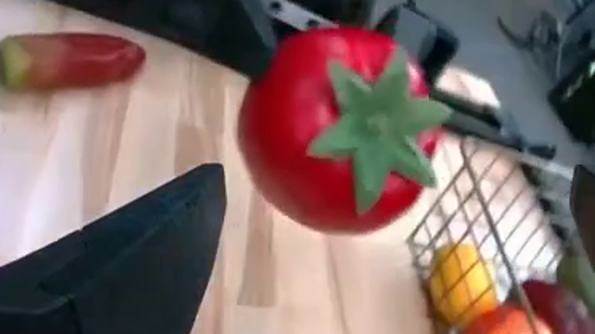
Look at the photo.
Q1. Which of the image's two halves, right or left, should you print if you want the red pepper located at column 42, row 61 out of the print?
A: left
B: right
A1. B: right

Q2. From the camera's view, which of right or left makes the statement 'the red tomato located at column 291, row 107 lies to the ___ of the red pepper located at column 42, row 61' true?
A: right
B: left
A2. A: right

